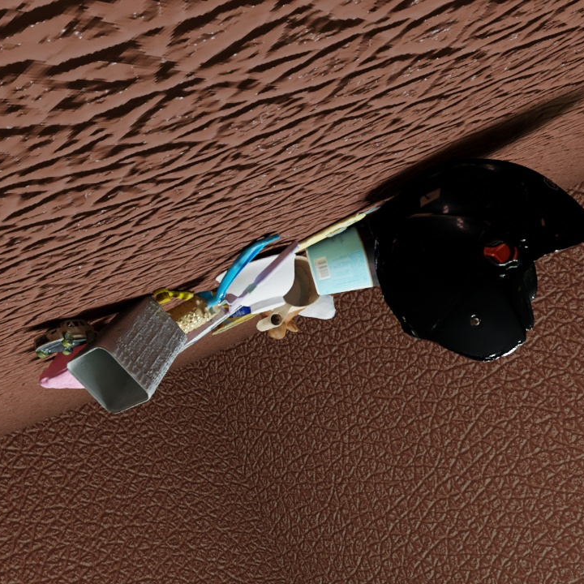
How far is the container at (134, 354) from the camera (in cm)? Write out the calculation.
Edges: (91, 396), (171, 317)
Physical span across the line of sight ≈ 14.0 cm
Apparent span = √((171 - 91)² + (396 - 317)²) = 112 px
Focal length ≈ 740 px
Depth = focal length × physical span / apparent span = 740 × 14.0 / 112 = 92.5 cm
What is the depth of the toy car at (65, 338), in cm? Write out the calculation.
Edges: (37, 357), (91, 324)
Physical span across the line of sight ≈ 7.3 cm
Apparent span = √((91 - 37)² + (357 - 324)²) = 63 px
Depth = focal length × physical span / apparent span = 740 × 7.3 / 63 = 85.7 cm
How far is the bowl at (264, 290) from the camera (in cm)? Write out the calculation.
Edges: (230, 284), (292, 284)
Physical span across the line of sight ≈ 8.7 cm
Apparent span = 292 - 230 = 62 px
Depth = focal length × physical span / apparent span = 740 × 8.7 / 62 = 103.8 cm
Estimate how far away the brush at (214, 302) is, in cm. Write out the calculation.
Edges: (155, 300), (280, 236)
Physical span across the line of sight ≈ 18.1 cm
Apparent span = √((280 - 155)² + (300 - 236)²) = 140 px
Depth = focal length × physical span / apparent span = 740 × 18.1 / 140 = 95.7 cm
